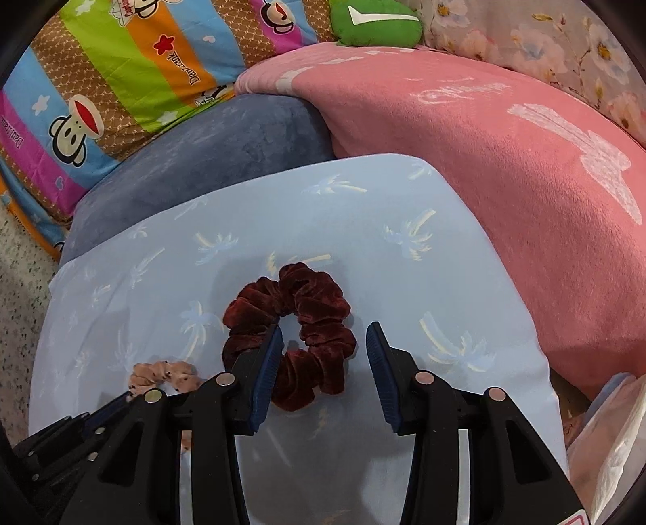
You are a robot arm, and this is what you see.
Operator: What's the camera's distance to the tan scrunchie near (165, 373)? Reply in plain English.
Robot: I'd estimate 12.7 cm.
Operator: What's the z-distance of the surface at (339, 259) from the camera? Reply in plain English.
Robot: I'd estimate 17.1 cm.
Operator: Say the depth of the pink blanket near (504, 161). Reply in plain English.
Robot: The pink blanket near (504, 161) sits about 18.3 cm away.
